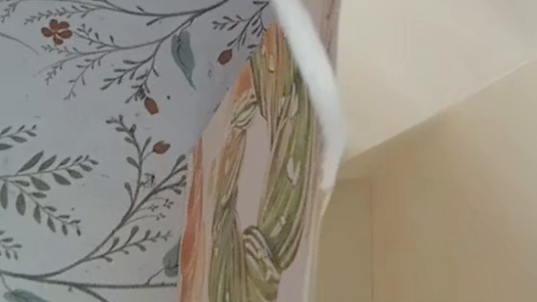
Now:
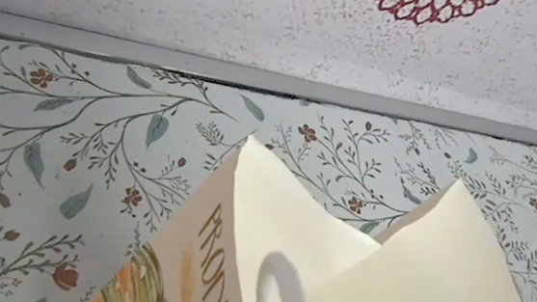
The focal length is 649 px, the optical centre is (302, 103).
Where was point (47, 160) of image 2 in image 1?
[198, 53]
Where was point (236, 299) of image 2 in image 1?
out of view
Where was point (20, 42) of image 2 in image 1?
out of view
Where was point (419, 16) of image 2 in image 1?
out of view
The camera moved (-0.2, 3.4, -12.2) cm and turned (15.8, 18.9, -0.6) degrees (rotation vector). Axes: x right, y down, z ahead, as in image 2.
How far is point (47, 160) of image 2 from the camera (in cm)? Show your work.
In image 1: (198, 53)
Lens distortion: small
Corrected for the turn = (198, 53) rotated by (-15.8, -18.9, 0.6) degrees = (-49, 238)
Disparity in x = -49 − 47 = -96 px
Pixels from centre = -49 − 302 = -351 px
Depth = (focal length × move right − pixels from centre × move ahead) / disparity = (649 × (-0.2) − (-351) × (-12.2)) / (-96) = (-129.8 − 4282.2) / (-96) = -4412 / (-96) = 46.0 cm
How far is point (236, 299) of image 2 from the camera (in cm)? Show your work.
In image 1: out of view, so can't triangulate
Depth by eye ≈ 18.6 cm
